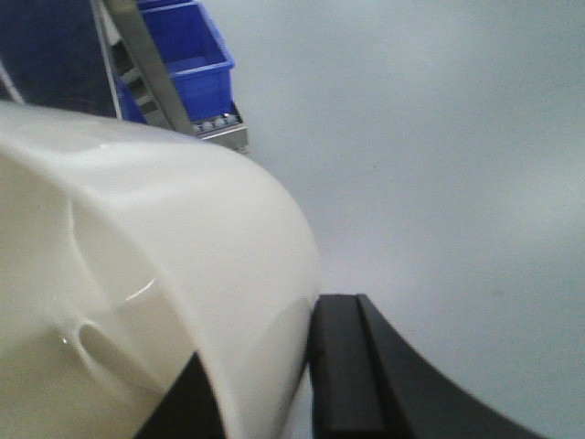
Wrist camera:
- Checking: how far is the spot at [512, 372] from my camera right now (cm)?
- Roughly 108 centimeters
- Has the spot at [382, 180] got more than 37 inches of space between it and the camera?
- Yes
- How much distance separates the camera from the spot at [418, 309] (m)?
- Roughly 1.16 meters
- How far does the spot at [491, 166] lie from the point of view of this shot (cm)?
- Roughly 136 centimeters
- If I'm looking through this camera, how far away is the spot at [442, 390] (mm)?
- Roughly 81 millimeters
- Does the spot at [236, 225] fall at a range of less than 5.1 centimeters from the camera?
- No
